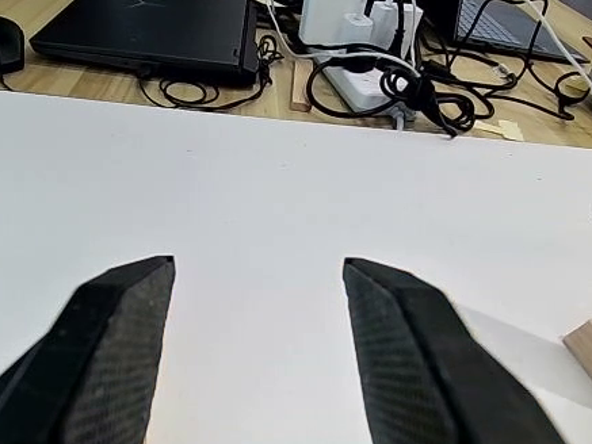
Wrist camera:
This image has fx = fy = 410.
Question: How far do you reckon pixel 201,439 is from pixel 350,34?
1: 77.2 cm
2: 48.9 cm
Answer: 2

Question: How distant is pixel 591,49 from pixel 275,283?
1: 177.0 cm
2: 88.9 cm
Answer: 2

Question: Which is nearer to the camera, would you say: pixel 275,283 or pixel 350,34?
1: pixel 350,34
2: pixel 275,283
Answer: 2

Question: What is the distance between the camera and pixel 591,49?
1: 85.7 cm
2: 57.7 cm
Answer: 1

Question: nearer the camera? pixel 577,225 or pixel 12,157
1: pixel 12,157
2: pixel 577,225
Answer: 1

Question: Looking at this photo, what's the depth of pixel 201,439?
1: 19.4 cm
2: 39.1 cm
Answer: 1

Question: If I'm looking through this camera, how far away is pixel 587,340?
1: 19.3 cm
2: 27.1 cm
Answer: 2

